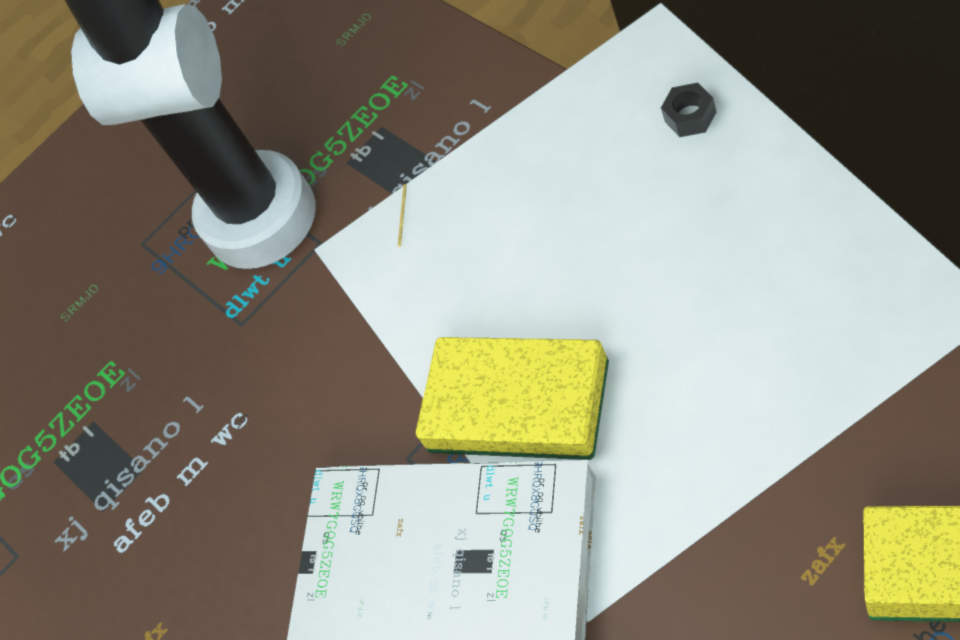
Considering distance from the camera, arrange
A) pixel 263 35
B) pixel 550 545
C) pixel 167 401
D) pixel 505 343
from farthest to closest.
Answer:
pixel 263 35
pixel 167 401
pixel 505 343
pixel 550 545

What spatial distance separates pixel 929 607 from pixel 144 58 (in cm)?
56.6

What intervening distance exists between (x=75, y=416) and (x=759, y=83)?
0.86 metres

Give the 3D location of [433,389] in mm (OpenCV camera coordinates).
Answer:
(-30, 45, 952)

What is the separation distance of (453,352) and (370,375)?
0.242 feet

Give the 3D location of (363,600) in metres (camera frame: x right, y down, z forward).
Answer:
(-0.071, 0.171, 0.893)

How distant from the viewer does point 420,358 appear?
99.9 centimetres

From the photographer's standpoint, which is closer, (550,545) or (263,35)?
(550,545)

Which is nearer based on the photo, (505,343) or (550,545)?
(550,545)

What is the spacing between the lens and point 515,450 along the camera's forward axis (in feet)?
3.05

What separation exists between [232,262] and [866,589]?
515mm

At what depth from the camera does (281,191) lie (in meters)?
1.06

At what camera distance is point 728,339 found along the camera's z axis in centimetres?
93.9

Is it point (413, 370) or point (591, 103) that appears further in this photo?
point (591, 103)

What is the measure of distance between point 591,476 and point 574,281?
0.483ft

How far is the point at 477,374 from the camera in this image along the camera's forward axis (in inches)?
37.32

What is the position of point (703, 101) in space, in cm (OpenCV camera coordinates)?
(15.5, -15.1, 101.8)

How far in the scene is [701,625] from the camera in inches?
33.52

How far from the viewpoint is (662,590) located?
86.9 cm

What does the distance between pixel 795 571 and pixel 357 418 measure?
310 mm

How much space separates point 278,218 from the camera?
1.05 metres

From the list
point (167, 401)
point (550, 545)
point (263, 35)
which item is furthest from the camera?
point (263, 35)

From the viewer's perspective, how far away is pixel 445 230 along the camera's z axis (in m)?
1.05
